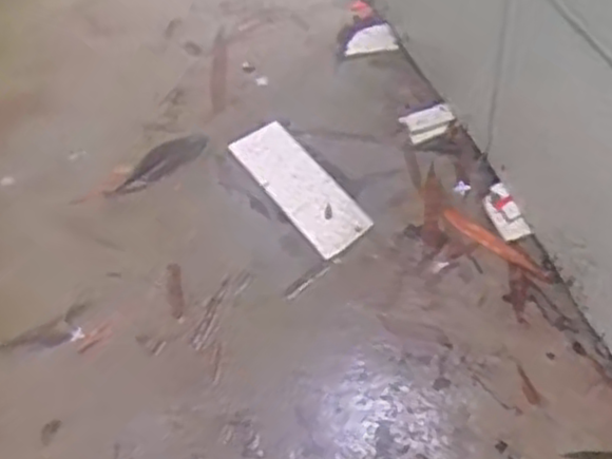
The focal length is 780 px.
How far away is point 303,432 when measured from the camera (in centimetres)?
83.2

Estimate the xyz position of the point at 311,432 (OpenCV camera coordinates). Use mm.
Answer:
(6, 218, 831)

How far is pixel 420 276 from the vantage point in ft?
3.10

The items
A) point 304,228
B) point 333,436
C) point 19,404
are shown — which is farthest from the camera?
point 304,228

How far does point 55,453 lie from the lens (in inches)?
34.19

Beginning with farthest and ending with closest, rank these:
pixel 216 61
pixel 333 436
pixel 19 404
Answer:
pixel 216 61, pixel 19 404, pixel 333 436

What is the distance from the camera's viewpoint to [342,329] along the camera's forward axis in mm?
914

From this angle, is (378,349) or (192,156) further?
(192,156)

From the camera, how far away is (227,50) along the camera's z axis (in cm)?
136.1

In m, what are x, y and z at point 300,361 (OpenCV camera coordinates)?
(-0.006, 0.152, 0.897)

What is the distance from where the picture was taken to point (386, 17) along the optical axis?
1221 mm

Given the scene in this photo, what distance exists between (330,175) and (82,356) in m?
0.40

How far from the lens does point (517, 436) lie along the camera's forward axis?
800mm

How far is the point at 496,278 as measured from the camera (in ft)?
3.05

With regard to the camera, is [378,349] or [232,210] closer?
[378,349]

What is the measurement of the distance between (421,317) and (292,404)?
0.591 ft

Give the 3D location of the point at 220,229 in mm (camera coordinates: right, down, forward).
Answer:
(-113, 1, 1050)

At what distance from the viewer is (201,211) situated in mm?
1084

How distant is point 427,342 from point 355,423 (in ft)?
0.42

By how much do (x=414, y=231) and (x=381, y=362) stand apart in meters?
0.21

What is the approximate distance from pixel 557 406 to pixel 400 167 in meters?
0.41

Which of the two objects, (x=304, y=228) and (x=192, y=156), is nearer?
(x=304, y=228)

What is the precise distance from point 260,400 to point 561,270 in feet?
1.24
